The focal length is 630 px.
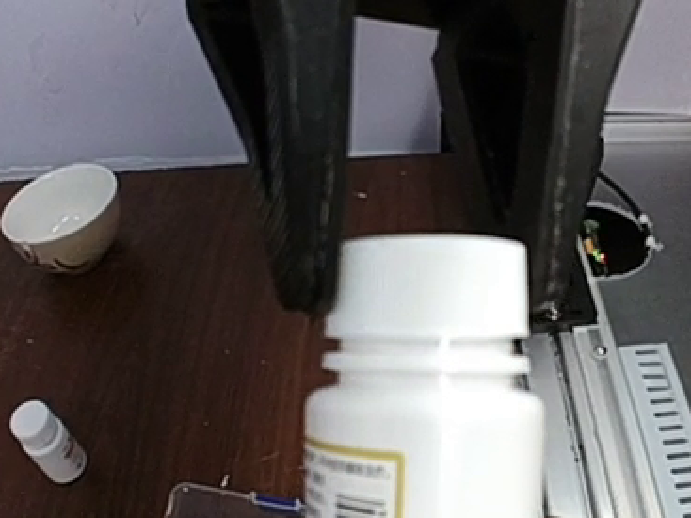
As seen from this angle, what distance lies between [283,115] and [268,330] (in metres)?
0.420

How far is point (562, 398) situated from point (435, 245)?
0.374 m

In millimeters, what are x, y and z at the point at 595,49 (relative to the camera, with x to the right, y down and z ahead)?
(37, -31, 86)

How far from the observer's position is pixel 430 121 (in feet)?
2.251

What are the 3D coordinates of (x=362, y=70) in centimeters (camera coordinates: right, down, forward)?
(1.6, -19.9, 65.2)

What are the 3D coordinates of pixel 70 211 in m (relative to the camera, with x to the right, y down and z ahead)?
(-0.268, -0.043, 0.578)

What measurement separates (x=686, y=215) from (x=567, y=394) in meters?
0.239

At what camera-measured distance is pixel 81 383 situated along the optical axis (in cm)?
46.5

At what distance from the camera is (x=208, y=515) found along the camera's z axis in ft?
1.229

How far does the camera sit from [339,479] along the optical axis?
0.074 meters

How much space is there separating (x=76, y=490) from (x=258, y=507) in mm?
132

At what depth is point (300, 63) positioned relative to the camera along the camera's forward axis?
75mm

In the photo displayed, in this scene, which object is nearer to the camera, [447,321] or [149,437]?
[447,321]

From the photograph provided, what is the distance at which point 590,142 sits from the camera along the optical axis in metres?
0.088

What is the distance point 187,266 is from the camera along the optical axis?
0.554 meters

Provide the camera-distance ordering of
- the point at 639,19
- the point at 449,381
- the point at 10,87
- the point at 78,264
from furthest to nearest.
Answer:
the point at 10,87 > the point at 639,19 > the point at 78,264 > the point at 449,381

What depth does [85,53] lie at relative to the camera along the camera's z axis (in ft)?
2.161

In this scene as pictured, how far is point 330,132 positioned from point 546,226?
0.115 ft

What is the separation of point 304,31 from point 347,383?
44 millimetres

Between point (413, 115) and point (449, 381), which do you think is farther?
point (413, 115)

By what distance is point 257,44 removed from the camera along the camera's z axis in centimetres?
11.0

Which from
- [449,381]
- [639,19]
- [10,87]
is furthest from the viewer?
[10,87]

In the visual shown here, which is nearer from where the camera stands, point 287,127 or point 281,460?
point 287,127
